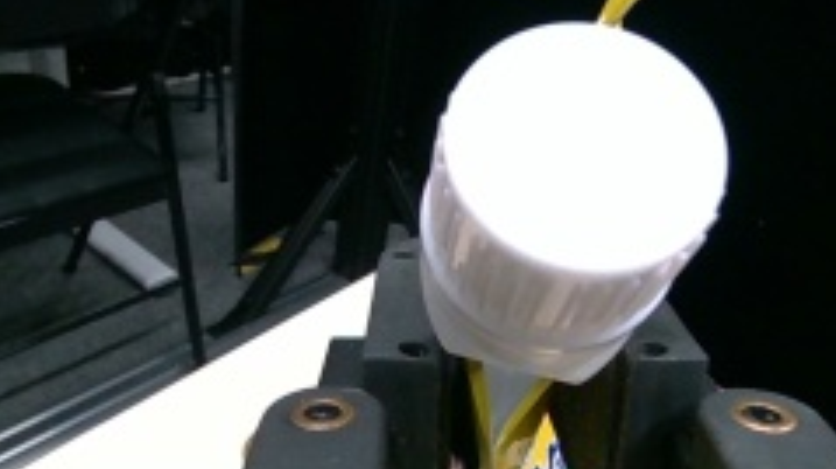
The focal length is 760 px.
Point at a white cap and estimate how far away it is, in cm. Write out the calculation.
Position in the image: (578, 159)
Edges: (528, 368), (613, 29)
Apparent size = √((613 − 528)² + (368 − 29)²) = 349 px
Physical size ≈ 3.3 cm
Depth = focal length × physical size ÷ apparent size = 760 × 3.3 ÷ 349 = 7.2 cm
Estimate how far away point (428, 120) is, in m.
1.388
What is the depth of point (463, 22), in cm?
125.1
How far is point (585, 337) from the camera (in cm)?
7.2
